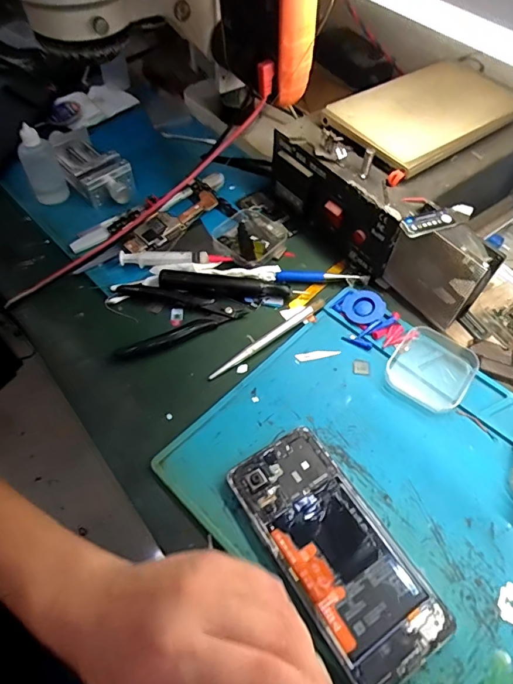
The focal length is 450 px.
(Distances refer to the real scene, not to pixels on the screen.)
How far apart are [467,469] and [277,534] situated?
15.6 cm

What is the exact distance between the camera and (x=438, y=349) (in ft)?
1.312

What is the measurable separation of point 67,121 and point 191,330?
14.67 inches

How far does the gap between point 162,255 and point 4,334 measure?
1.004 m

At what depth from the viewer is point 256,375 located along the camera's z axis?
38.9 centimetres

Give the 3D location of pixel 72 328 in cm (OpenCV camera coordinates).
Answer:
(-16.8, -1.2, 41.2)

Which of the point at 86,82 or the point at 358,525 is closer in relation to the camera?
the point at 358,525

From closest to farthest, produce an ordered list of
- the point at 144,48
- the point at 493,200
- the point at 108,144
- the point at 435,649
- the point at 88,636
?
the point at 88,636 → the point at 435,649 → the point at 493,200 → the point at 108,144 → the point at 144,48

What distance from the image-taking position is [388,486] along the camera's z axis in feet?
1.108

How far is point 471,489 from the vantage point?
33.8 cm

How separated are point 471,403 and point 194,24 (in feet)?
1.460

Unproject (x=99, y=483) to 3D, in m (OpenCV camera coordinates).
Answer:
(-0.406, 0.366, 1.173)

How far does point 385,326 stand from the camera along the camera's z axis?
40.8cm

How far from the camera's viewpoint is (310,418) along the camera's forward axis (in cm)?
36.9

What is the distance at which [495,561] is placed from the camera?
1.011 ft

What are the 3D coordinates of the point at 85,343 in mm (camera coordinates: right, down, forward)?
(-153, 1, 404)

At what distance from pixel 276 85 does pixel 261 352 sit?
21.9 cm

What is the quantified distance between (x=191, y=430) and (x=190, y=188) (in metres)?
0.285

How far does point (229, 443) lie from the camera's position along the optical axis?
0.352 metres

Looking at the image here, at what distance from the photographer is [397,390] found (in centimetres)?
38.2

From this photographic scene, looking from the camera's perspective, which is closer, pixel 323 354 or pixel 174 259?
pixel 323 354

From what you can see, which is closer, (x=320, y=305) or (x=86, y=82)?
(x=320, y=305)

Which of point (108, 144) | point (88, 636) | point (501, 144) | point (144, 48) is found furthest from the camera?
point (144, 48)
